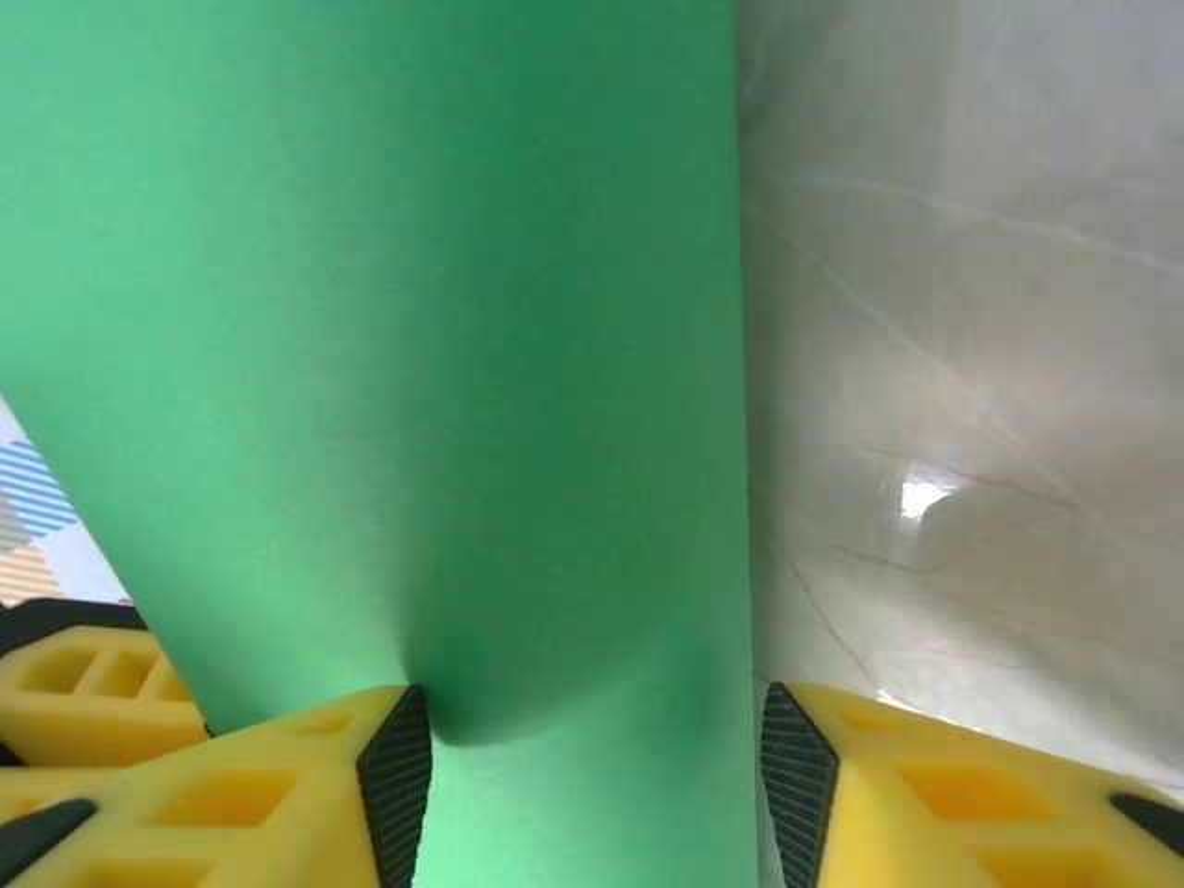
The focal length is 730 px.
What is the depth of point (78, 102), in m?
0.066
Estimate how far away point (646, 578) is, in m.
0.090
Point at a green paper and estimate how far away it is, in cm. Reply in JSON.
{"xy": [372, 365], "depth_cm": 7.6}
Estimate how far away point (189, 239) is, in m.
0.071
